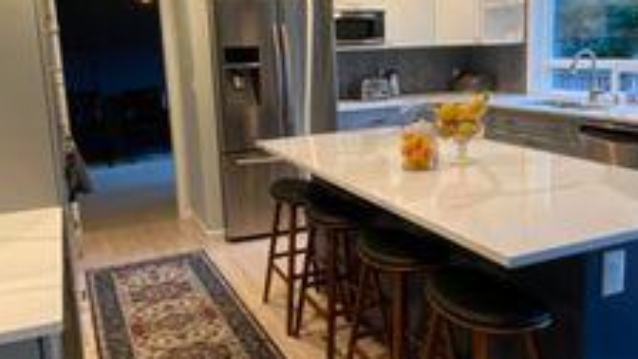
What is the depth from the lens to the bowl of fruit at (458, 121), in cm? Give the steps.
Opposite edges: (463, 95), (462, 159)
True span across the view ≈ 28.2 cm
Span in pixels = √((463 − 462)² + (159 − 95)²) = 64 px
Focal length ≈ 640 px
Depth = focal length × true span ÷ span in pixels = 640 × 28.2 ÷ 64 = 282.0 cm
